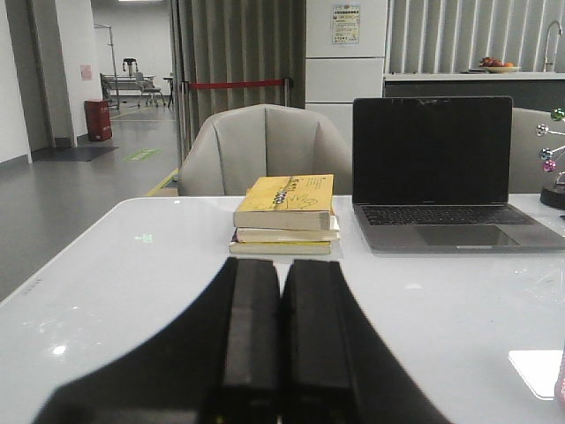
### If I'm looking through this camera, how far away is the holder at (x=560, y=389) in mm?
361 millimeters.

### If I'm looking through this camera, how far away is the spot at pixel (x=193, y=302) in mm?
93 millimeters.

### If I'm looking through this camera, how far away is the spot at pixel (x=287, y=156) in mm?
1209 millimeters.

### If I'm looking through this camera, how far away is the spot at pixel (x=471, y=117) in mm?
819 millimeters.

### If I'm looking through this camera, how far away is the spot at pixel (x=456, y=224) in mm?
729 millimeters.

